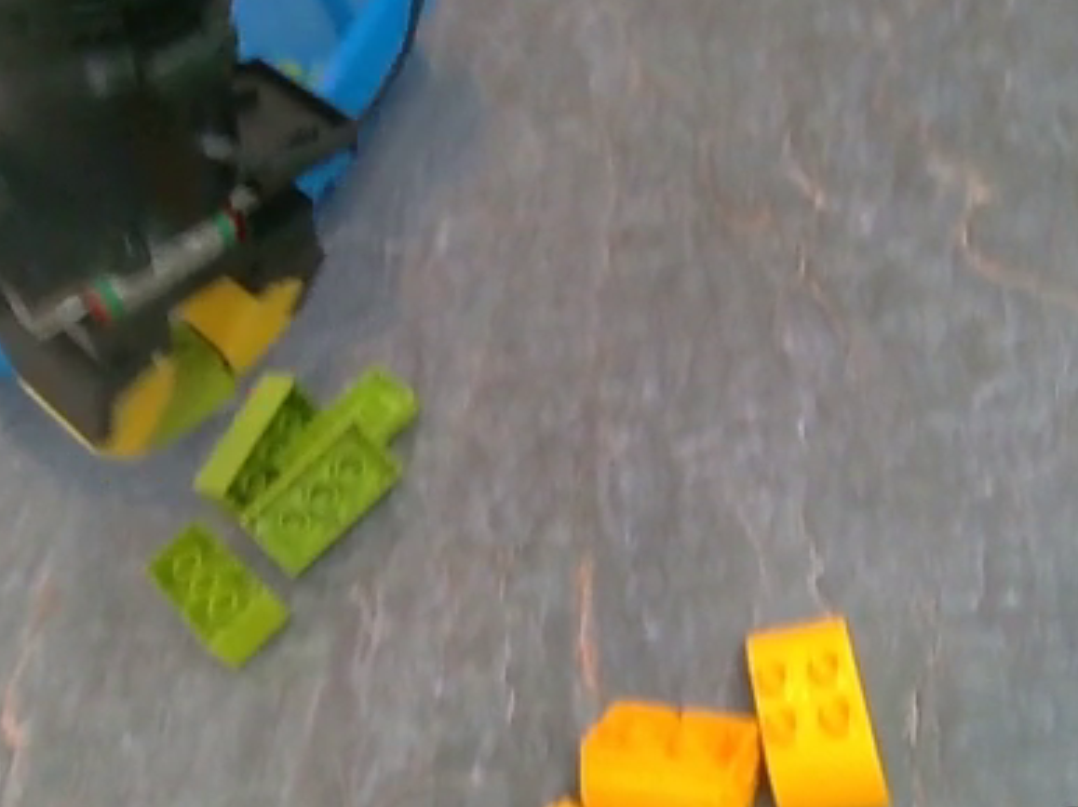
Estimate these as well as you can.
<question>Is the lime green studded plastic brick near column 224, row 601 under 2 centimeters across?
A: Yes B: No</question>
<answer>B</answer>
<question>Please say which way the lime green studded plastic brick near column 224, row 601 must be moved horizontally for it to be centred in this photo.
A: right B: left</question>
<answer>A</answer>
